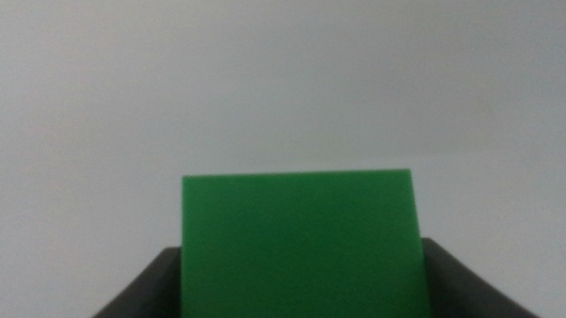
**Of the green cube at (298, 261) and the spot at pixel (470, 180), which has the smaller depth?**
The green cube at (298, 261)

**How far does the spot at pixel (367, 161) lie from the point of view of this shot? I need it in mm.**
274 mm

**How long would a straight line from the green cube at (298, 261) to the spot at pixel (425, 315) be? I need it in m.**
0.029 m

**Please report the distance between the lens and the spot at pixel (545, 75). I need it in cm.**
31.0 cm

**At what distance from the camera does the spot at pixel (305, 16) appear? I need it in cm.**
30.2 cm

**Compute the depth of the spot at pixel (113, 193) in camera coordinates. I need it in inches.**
9.8 in

